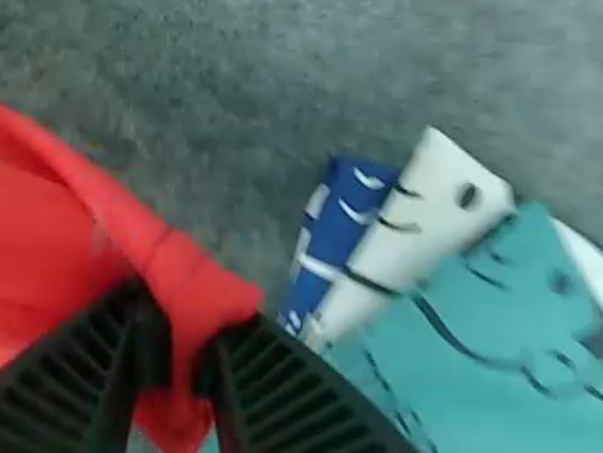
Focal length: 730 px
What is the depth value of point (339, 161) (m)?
0.296
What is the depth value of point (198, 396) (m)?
0.132
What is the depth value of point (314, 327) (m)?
0.274
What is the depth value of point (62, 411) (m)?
0.098
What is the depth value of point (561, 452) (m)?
0.265
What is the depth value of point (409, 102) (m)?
0.326
